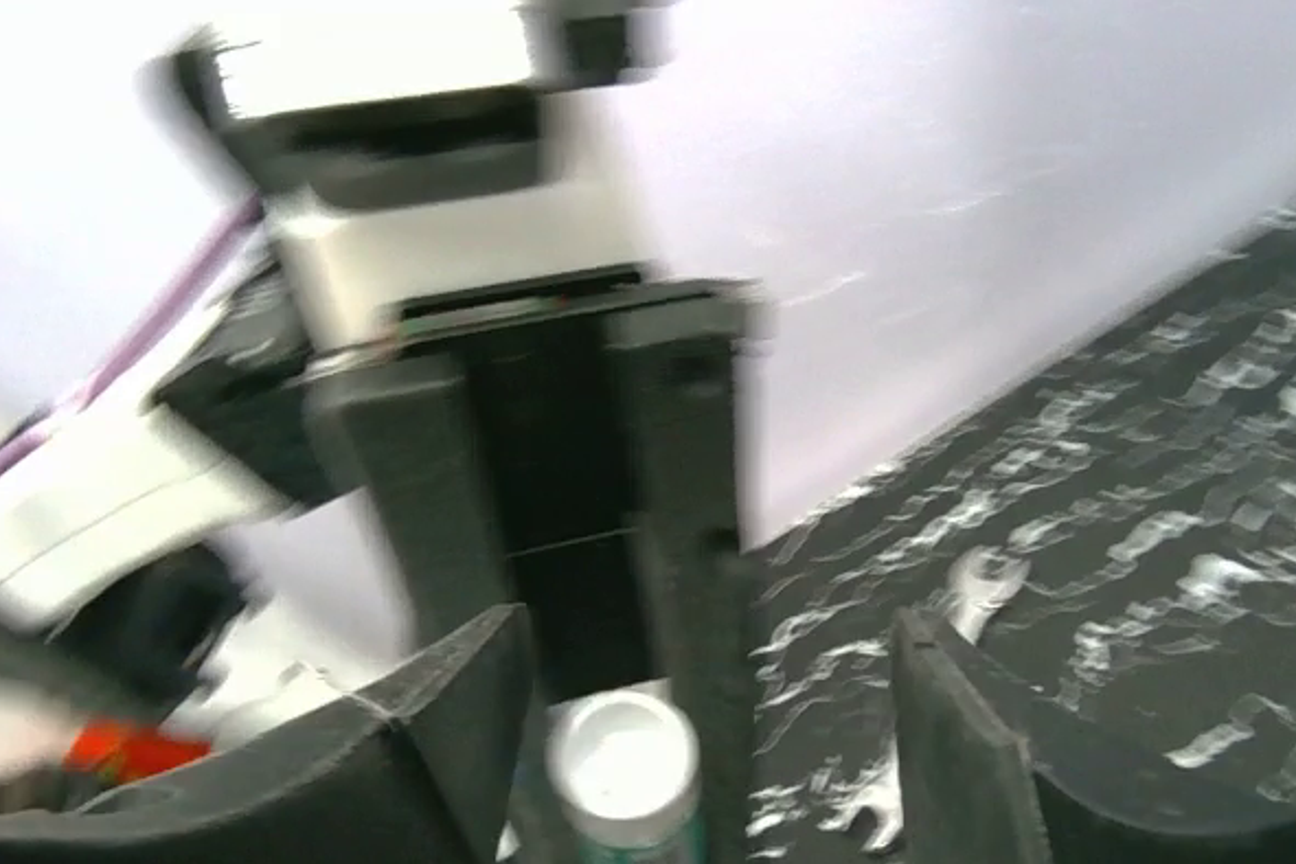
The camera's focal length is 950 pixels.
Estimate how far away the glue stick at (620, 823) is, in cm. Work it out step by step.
Real size: about 1.8 cm
Endpoints: (574, 826), (697, 820)
Apparent size = sqrt((697 - 574)^2 + (826 - 820)^2) = 123 px
Depth = focal length * real size / apparent size = 950 * 1.8 / 123 = 13.9 cm
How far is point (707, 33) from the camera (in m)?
0.610
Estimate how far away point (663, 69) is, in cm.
61.7
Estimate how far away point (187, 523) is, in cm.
33.5
